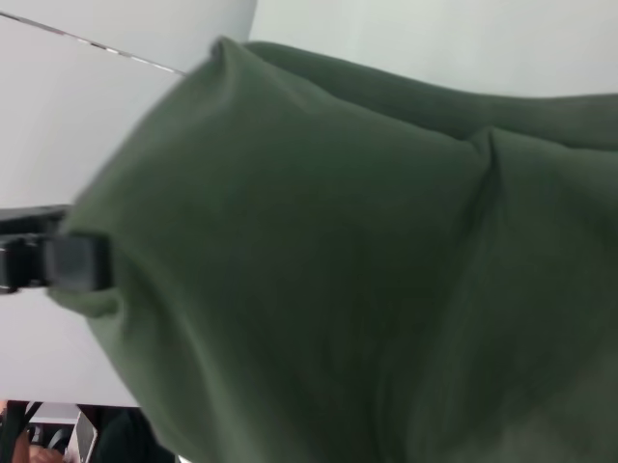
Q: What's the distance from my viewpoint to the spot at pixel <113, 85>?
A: The spot at pixel <113, 85> has a depth from the camera of 703 millimetres.
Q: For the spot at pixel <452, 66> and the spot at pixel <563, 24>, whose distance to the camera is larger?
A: Of the spot at pixel <452, 66> and the spot at pixel <563, 24>, the more distant from the viewpoint is the spot at pixel <452, 66>.
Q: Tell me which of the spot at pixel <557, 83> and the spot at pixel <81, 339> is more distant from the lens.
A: Between the spot at pixel <557, 83> and the spot at pixel <81, 339>, the greater distance from the camera belongs to the spot at pixel <81, 339>.
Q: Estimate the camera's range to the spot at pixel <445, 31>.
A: The spot at pixel <445, 31> is at a depth of 358 millimetres.
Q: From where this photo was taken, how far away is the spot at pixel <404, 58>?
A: The spot at pixel <404, 58> has a depth from the camera of 391 millimetres.
